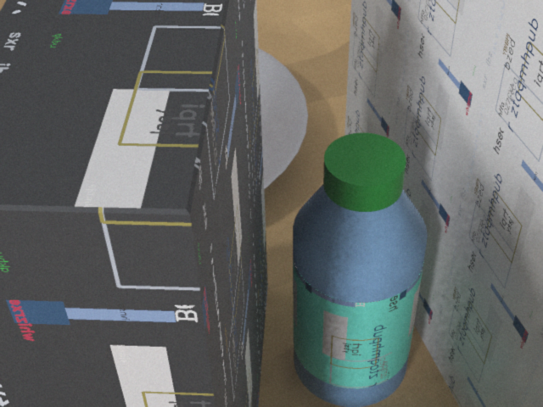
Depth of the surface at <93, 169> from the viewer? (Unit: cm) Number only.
16.8
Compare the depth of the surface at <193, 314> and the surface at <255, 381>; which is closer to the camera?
surface at <193, 314>
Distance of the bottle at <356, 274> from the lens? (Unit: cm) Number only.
30.7
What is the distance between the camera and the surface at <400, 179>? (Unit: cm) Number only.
29.5
